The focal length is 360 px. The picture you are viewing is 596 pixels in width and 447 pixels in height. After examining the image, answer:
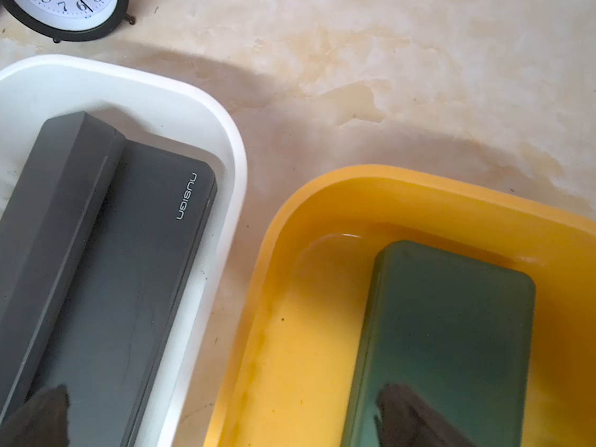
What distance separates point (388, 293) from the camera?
19.4cm

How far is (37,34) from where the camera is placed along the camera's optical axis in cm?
24.4

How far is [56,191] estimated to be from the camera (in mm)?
160

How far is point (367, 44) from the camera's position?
0.864 feet

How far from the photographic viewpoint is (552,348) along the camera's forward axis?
21.2 centimetres

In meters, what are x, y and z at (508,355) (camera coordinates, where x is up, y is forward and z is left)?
(-0.057, 0.194, -0.094)

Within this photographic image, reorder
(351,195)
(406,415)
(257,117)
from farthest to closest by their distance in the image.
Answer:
(257,117), (351,195), (406,415)

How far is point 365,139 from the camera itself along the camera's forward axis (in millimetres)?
247

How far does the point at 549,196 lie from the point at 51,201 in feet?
0.93

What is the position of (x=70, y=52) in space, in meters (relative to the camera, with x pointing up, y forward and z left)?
(0.124, 0.242, 0.175)

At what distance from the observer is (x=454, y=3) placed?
0.28 m

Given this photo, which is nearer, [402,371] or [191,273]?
[402,371]

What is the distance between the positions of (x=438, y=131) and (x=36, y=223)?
24.4 centimetres

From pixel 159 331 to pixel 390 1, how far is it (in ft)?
0.86

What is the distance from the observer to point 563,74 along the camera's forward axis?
0.881 ft

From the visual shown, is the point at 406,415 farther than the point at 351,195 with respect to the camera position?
No

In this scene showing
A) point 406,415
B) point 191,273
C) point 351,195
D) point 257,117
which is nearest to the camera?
point 406,415

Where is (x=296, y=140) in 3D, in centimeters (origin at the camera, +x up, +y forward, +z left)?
(5.2, 24.3, 0.3)

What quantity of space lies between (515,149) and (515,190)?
0.082ft

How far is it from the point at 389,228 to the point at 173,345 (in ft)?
0.45

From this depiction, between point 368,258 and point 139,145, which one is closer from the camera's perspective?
point 139,145

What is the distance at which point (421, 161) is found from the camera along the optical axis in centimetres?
24.7

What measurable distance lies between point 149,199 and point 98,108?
0.210 feet
